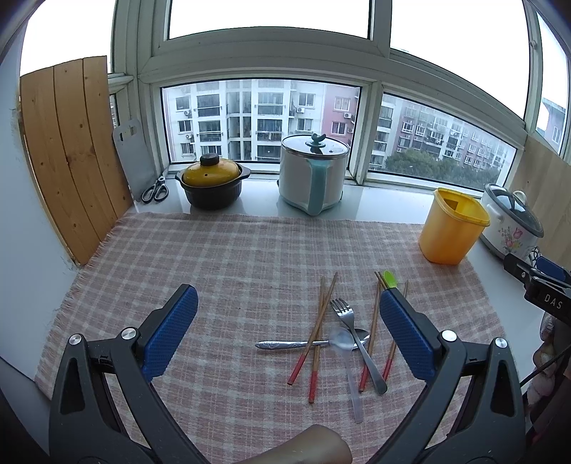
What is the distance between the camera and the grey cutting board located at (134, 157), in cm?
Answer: 51.7 centimetres
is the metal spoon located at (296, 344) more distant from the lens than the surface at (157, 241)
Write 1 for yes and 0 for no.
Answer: 0
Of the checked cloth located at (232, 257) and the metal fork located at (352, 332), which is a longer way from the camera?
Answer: the checked cloth
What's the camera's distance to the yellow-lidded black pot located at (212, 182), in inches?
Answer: 18.9 inches
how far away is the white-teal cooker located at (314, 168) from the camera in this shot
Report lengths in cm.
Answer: 44.1 centimetres
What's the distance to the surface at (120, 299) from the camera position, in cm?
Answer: 30.1 centimetres
